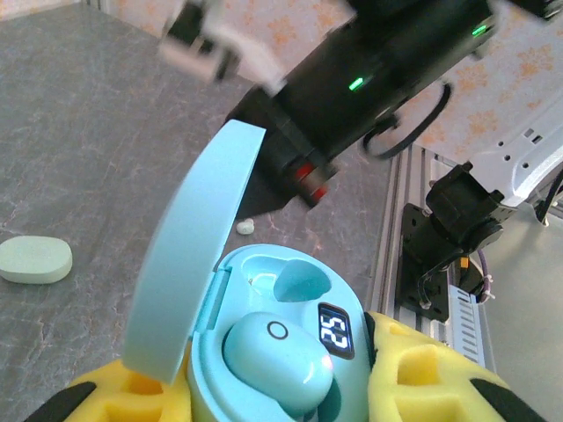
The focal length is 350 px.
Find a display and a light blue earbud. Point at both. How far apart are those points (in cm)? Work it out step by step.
Display: at (335, 334), depth ≈ 8.1 cm
Light blue earbud: at (270, 353), depth ≈ 6.5 cm
Difference across the image ≈ 1.5 cm
Depth difference = 8.1 − 6.5 = 1.6 cm
Total distance = √(difference across the image² + depth difference²) = √(1.5² + 1.6²) = 2.2 cm
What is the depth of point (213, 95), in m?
0.618
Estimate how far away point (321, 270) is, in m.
0.100
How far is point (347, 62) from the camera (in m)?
0.174
